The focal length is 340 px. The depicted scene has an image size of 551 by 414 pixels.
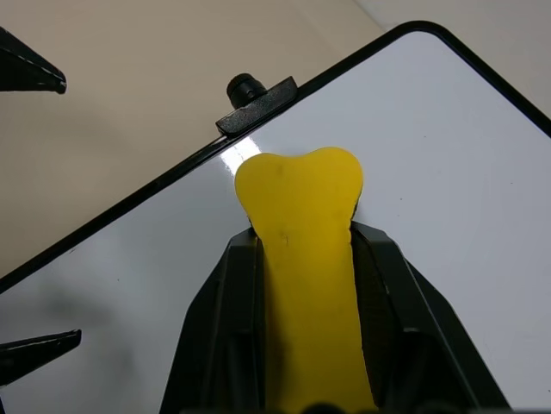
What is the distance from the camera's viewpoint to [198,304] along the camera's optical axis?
0.072 meters

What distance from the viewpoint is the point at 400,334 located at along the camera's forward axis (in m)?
0.062

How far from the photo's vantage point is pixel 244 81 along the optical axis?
0.122 meters

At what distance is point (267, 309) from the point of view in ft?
0.293

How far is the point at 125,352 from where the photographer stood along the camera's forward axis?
10.6cm

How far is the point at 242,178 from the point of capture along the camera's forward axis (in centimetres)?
9.9

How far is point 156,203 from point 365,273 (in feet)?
0.243

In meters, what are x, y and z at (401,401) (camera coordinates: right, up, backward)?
(0.027, -0.040, -0.068)

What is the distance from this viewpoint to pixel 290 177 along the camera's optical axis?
0.320ft

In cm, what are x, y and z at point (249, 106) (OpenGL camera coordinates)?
(-0.8, 3.6, -12.3)

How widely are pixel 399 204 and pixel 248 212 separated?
0.052m

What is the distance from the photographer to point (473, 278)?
0.106m

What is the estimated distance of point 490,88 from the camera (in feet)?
0.407

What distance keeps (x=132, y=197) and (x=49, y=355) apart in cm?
5.3

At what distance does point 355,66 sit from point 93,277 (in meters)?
0.119

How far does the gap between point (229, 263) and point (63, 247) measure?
68 mm

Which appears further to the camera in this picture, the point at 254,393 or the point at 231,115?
the point at 231,115

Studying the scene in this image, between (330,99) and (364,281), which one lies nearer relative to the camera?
(364,281)

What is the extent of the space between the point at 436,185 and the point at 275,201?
0.192 ft

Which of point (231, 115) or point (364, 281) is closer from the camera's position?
point (364, 281)

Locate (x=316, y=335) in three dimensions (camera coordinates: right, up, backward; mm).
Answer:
(12, -33, -86)
